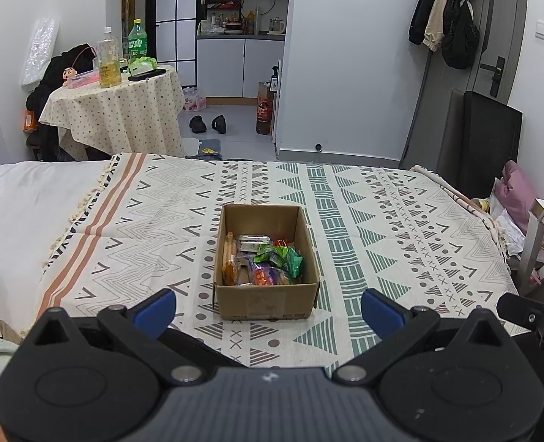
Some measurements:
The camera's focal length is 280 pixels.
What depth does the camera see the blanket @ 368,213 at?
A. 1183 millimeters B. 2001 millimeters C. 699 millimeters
C.

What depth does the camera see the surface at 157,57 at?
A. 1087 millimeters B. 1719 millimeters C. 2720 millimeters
C.

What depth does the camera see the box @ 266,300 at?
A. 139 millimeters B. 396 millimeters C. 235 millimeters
B.

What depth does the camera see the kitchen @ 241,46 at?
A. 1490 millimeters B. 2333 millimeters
B.

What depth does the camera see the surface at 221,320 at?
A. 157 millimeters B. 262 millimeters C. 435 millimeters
C.

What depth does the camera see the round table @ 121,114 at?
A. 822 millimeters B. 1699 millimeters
A.

